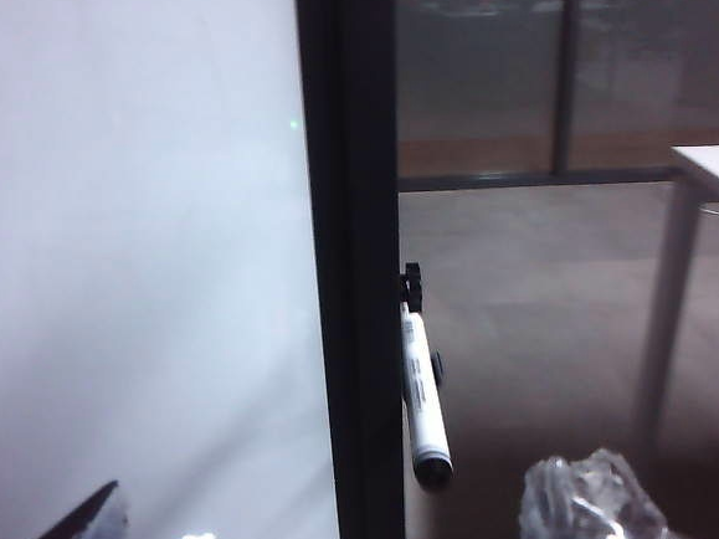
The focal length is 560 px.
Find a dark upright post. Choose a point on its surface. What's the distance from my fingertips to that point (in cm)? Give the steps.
Where the fingertips would meet: at (324, 487), depth: about 9.6 cm
Dark upright post: at (355, 220), depth: about 23.4 cm
Forward = object depth - fingertip depth = 23.4 - 9.6 = 13.8 cm
Right of the fingertips: about 0.0 cm
Down from the fingertips: about -5.7 cm
Distance = sqrt(forward^2 + right^2 + down^2) = sqrt(13.8^2 + 0.0^2 + (-5.7)^2) = 14.9 cm
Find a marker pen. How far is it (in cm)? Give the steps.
Location: (422, 400)
Edges: (405, 398), (437, 393)
Size in pixels = sqrt((437 - 405)^2 + (398 - 393)^2) = 32 px
Physical size: about 1.5 cm
Depth = focal length * physical size / size in pixels = 560 * 1.5 / 32 = 26.2 cm
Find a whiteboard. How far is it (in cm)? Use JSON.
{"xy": [135, 220], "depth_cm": 24.4}
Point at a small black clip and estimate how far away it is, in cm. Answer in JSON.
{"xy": [410, 286], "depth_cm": 25.6}
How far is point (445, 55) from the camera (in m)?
2.76
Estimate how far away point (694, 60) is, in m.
2.73
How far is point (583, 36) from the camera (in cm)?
270.8
